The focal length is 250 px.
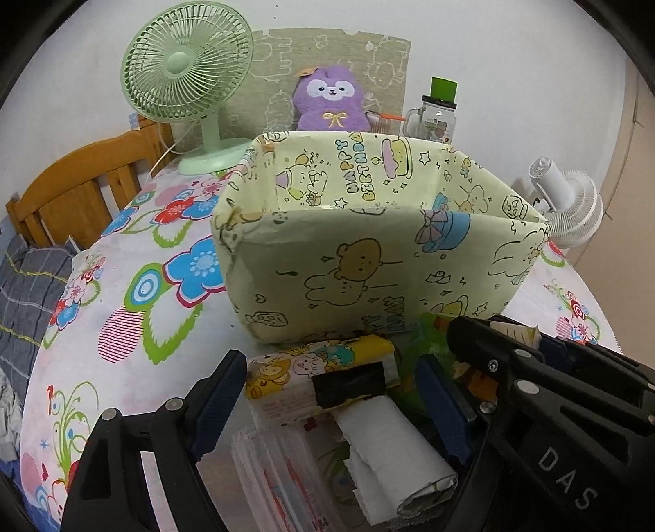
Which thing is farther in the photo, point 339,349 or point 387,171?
point 387,171

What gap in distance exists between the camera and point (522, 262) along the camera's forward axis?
0.416ft

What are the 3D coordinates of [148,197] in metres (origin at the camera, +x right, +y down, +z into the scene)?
(-0.305, -0.149, 0.323)

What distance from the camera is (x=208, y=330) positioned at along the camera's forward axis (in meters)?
0.168

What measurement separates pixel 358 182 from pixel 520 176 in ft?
2.521

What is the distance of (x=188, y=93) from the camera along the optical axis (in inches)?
9.48

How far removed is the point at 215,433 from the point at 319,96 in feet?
1.652

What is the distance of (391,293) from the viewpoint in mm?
128

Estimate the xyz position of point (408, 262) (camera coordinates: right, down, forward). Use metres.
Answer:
(0.036, -0.011, 0.112)

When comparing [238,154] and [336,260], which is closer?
[336,260]

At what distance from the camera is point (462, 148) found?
1.812 ft

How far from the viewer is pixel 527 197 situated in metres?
0.667

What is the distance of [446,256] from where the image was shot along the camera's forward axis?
0.114 m

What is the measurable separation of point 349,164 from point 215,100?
10.45 inches

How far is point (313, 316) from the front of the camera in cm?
13.4

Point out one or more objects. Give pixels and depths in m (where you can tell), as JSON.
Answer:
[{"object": "glass jar", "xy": [440, 114]}, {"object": "wooden chair", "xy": [77, 192]}, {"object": "yellow cartoon-print box", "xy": [368, 262], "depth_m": 0.107}, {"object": "purple plush", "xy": [331, 102], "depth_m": 0.372}, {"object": "clear plastic pack", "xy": [278, 470]}, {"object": "cartoon-print tissue pack", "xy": [323, 368], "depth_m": 0.107}]

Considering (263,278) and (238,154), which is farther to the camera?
(238,154)

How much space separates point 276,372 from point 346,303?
0.049m
